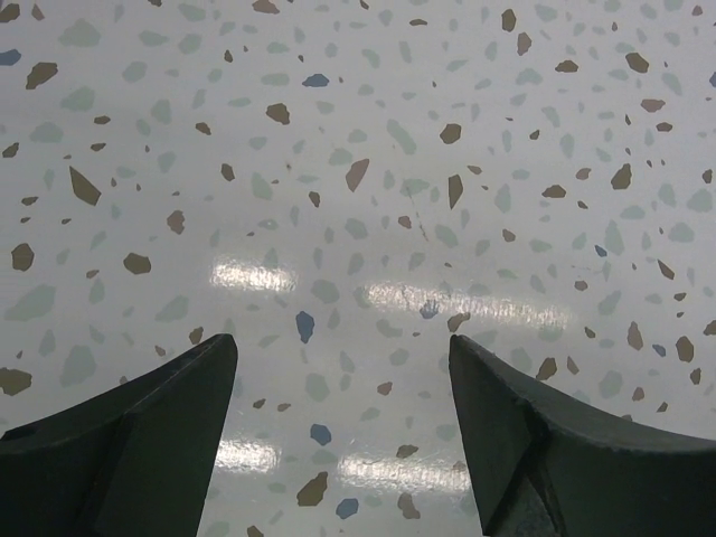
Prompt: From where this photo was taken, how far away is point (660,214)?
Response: I'd say 33.8 centimeters.

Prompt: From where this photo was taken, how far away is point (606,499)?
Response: I'd say 5.5 centimeters.

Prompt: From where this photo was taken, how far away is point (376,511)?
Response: I'd say 28.9 centimeters.

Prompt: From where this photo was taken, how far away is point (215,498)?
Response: I'd say 28.2 centimeters.

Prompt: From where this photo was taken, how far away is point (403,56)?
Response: I'd say 33.8 centimeters.

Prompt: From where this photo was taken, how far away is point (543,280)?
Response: I'd say 32.2 centimeters.

